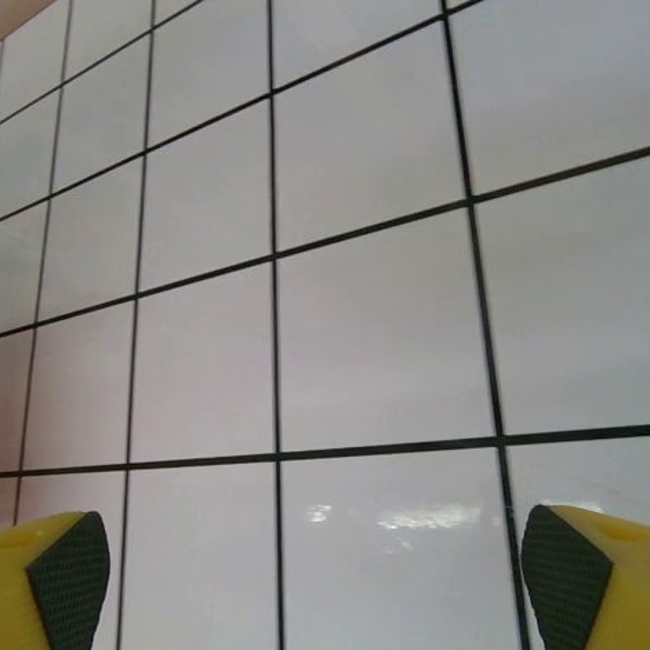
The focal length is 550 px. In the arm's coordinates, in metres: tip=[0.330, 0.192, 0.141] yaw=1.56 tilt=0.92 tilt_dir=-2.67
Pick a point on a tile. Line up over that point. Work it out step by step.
Tile: pixel (366, 138)
Going straight down, the gripper lands at: (500, 522)
Offset right in the image ≈ -0.039 m
Offset up in the image ≈ 0.179 m
Image right, in the arm's axes = (cos(yaw), sin(yaw)) = (cos(1.56), sin(1.56)) = (0.011, 1.000)
Image up, in the arm's axes = (-sin(yaw), cos(yaw)) = (-1.000, 0.011)
Move = offset right · image right + offset up · image up = -0.039 · (0.011, 1.000) + 0.179 · (-1.000, 0.011) = (-0.179, -0.037) m
Goal = tip + move = (0.330, 0.192) + (-0.179, -0.037) = (0.151, 0.155) m
Length of the move = √((-0.179)² + (-0.037)²) = 0.183 m
Lined up before the move (within 0.02 m)? 0.183 ≥ 0.02, so no
